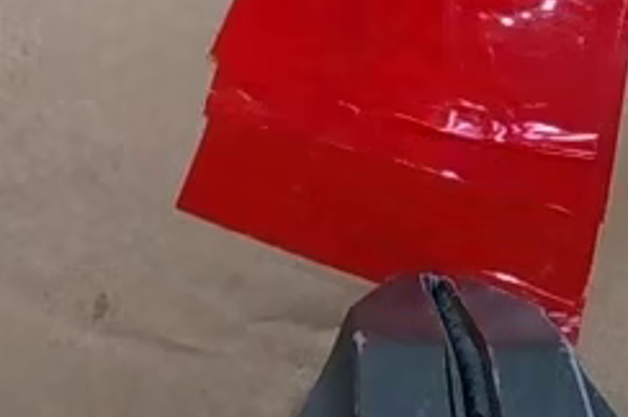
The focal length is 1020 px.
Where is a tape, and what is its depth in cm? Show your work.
Location: (407, 83)
Endpoints: (221, 29), (615, 160)
Apparent size = √((615 − 221)² + (160 − 29)²) = 415 px
True size ≈ 4.8 cm
Distance = focal length × true size ÷ apparent size = 1020 × 4.8 ÷ 415 = 11.8 cm
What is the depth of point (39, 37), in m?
0.108
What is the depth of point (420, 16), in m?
0.120
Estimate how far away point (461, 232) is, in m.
0.110
